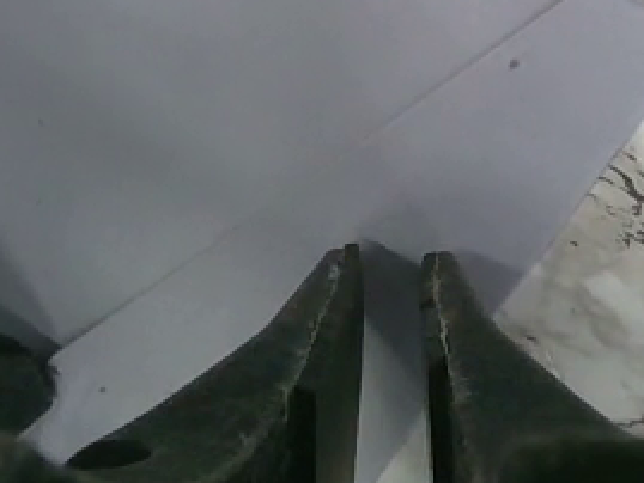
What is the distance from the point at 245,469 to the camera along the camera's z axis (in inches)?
2.78

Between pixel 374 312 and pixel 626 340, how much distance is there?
4.1 centimetres

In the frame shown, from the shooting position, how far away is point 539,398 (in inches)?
3.48

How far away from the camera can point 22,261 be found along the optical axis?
7.07 inches

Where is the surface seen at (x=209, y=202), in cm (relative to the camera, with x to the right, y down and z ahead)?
(-1.9, -0.7, 16.4)

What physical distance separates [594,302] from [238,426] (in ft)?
0.261

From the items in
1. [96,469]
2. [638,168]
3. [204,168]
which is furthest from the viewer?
[204,168]

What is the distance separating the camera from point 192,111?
160mm

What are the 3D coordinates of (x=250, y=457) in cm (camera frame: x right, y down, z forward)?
(-0.5, 1.6, 7.4)

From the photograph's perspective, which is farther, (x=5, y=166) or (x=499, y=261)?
(x=5, y=166)

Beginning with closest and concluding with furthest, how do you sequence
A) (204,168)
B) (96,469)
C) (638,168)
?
(96,469) < (638,168) < (204,168)

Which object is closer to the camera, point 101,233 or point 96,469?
point 96,469

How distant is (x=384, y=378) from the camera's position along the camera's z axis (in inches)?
6.31

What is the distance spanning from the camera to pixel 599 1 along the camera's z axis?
5.27 inches

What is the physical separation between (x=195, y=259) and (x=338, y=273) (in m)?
0.041

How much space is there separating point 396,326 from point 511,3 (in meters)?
0.056

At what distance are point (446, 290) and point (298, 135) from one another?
1.74 inches

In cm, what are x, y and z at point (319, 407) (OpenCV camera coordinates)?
(0.0, 1.6, 9.3)

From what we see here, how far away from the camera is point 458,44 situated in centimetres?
14.3

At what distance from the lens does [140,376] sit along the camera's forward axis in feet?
0.580

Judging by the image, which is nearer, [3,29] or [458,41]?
[458,41]

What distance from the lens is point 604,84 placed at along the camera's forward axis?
0.449 feet

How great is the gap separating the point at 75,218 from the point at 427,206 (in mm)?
65
